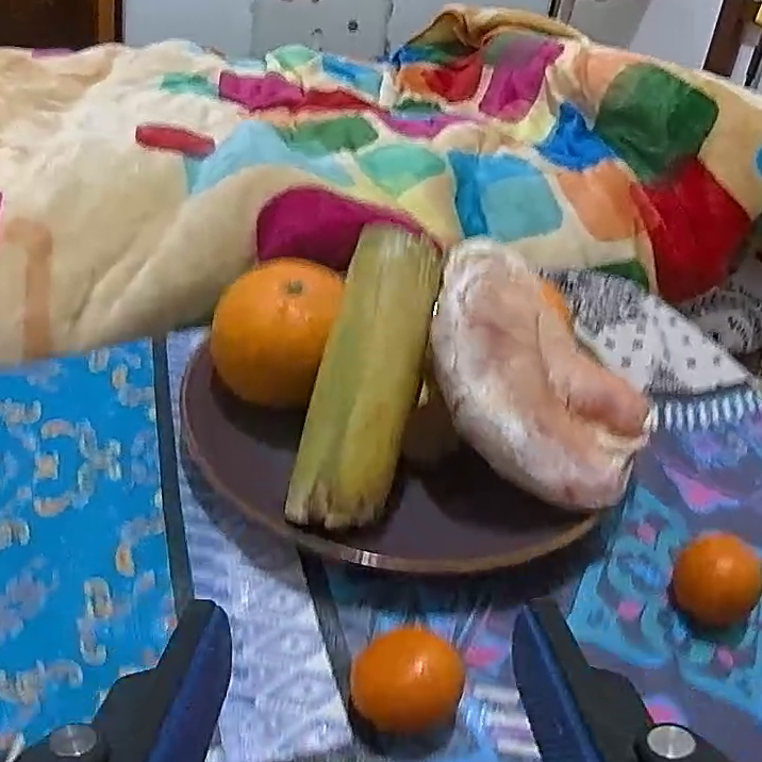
(1) Is the loose tangerine @ 409,693 the wrong answer to 'which is more to the left in this image, the loose tangerine @ 409,693 or the thick comforter?'
Solution: yes
(2) Which horizontal direction in the camera image points from the thick comforter toward the loose tangerine @ 409,693: left or right?
Solution: right
(3) In a depth map from this camera where larger values mean farther, would the thick comforter have a larger value than the loose tangerine @ 409,693?
Solution: yes
(4) If y counts upward from the bottom of the image, does max(y of the thick comforter, y of the loose tangerine @ 409,693) equal the y of the thick comforter?
Solution: yes
